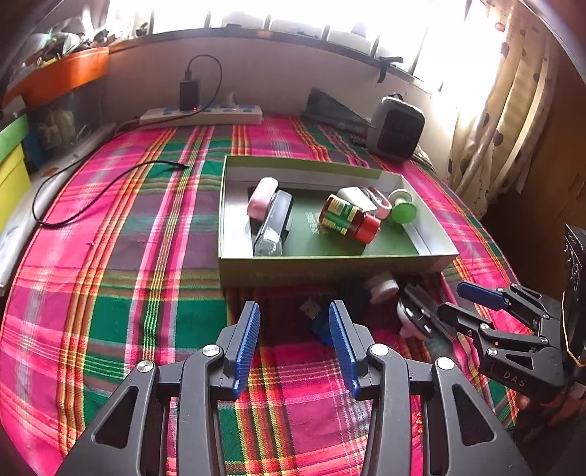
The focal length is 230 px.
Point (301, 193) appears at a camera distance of 26.0 centimeters.
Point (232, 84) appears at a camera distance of 40.9 centimeters.
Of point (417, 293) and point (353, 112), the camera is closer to point (417, 293).
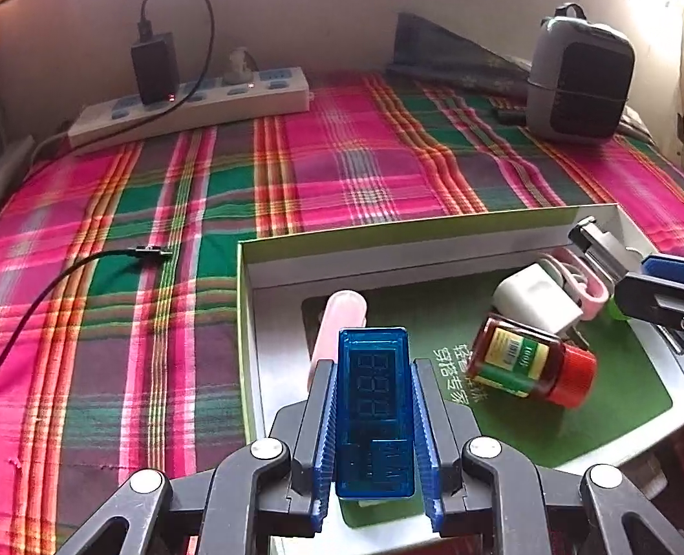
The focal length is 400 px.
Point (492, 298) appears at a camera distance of 21.0 centimeters.
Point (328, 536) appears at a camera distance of 13.0 centimeters.
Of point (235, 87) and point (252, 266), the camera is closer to point (252, 266).
